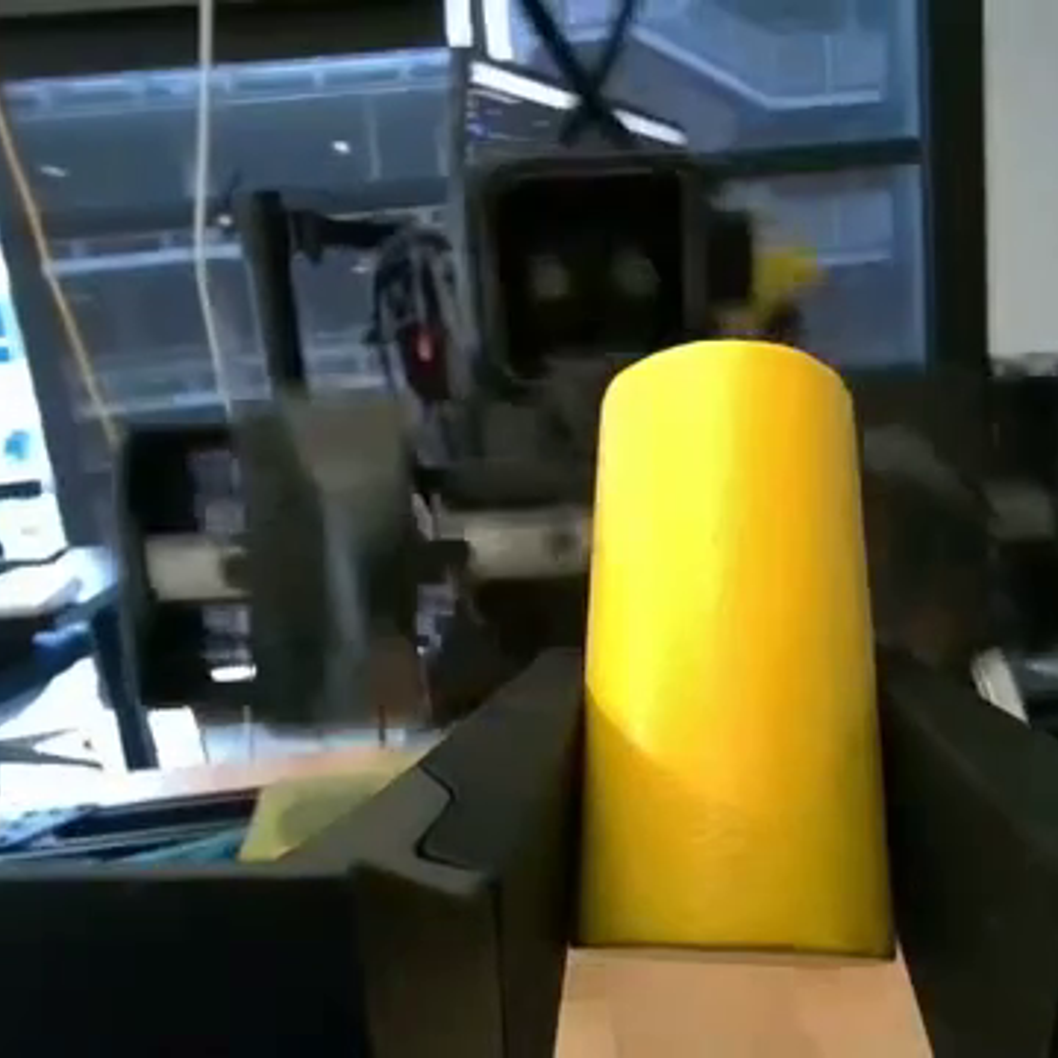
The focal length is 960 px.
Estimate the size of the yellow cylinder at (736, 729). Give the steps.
True size ≈ 6.0 cm
Edge pixels: (736, 342), (736, 950)
Apparent size = 950 - 342 = 608 px
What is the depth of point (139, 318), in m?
3.143
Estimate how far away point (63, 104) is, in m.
2.979
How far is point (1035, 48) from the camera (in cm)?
317.6
